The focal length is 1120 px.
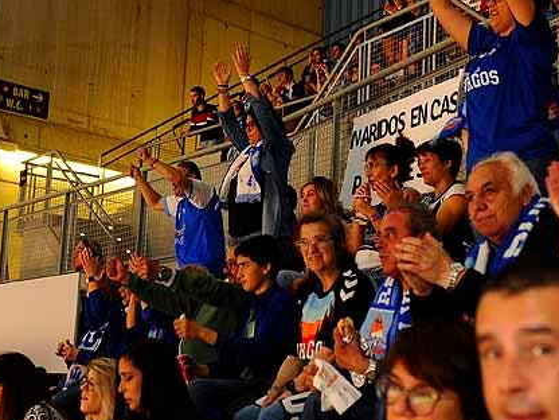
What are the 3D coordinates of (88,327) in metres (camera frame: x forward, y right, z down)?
(7.48, -1.28, 0.78)

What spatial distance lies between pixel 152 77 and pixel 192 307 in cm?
1002

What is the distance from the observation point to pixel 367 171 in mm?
5116

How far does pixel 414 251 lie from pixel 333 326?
1256 mm

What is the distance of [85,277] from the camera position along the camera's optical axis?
315 inches

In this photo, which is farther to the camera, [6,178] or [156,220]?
[6,178]

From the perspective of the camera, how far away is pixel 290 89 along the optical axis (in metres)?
10.9

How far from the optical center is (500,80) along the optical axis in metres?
4.37

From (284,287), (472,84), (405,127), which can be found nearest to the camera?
(472,84)

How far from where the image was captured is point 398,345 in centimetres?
228

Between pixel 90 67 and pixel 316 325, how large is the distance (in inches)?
426

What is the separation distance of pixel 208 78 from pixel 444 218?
36.9 feet

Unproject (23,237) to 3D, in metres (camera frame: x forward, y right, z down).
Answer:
(10.32, -2.36, 0.25)

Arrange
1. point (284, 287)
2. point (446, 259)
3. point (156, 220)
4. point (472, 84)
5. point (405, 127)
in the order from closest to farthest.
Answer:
point (446, 259) → point (472, 84) → point (284, 287) → point (405, 127) → point (156, 220)

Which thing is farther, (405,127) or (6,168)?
(6,168)

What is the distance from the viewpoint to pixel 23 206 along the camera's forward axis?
33.9 ft

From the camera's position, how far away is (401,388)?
2242 millimetres

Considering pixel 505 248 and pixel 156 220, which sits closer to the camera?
pixel 505 248

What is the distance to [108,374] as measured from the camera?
4566mm

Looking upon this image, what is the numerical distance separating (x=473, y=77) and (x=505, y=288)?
2.97 m

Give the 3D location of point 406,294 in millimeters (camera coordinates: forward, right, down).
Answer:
(3581, 407, 269)

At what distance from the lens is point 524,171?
136 inches

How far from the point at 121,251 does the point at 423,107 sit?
3.44m
